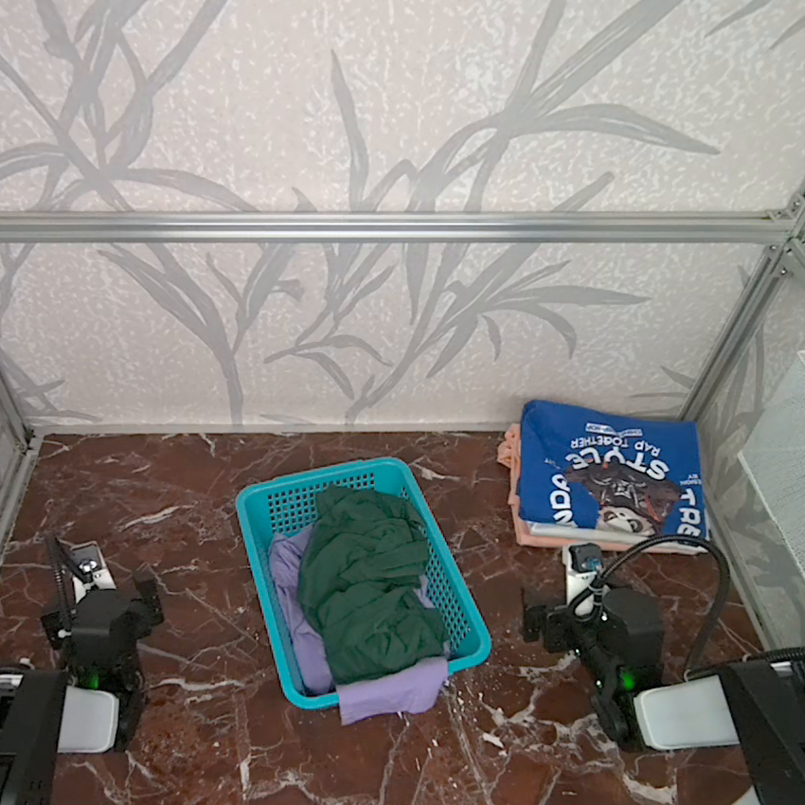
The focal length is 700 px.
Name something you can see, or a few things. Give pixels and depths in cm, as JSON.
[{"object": "aluminium back crossbar", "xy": [716, 228], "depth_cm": 96.1}]
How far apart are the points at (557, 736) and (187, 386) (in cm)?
80.0
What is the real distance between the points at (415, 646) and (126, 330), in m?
0.676
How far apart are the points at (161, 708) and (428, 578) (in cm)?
40.0
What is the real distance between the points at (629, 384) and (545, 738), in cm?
65.3
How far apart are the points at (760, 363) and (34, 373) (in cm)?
118.1
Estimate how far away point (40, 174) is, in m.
0.932
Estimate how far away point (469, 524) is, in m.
1.115
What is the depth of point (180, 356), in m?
1.170
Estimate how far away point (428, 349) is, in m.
1.168
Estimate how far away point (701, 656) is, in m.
0.710
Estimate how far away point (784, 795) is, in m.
0.479
